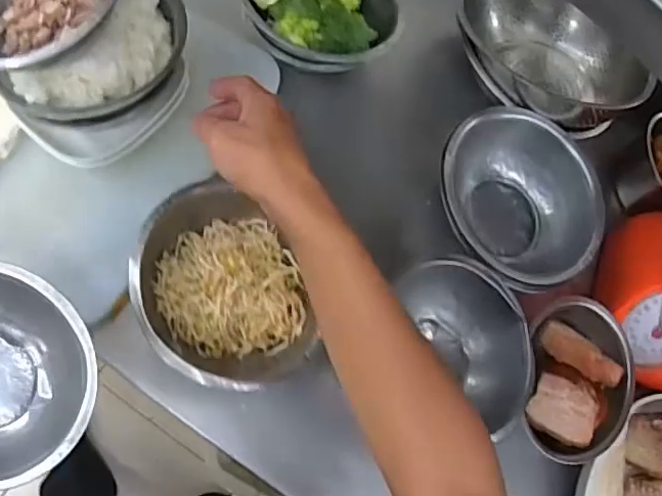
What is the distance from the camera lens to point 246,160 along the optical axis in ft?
1.31

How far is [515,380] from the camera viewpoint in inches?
19.82

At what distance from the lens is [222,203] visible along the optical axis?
0.56 meters

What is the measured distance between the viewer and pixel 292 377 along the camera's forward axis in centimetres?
55.0

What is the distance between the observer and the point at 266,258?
0.55 metres

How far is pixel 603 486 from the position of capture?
0.59m

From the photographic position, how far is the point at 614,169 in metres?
0.70

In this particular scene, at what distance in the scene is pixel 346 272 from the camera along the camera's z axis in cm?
38.8

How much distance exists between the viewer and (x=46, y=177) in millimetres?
537
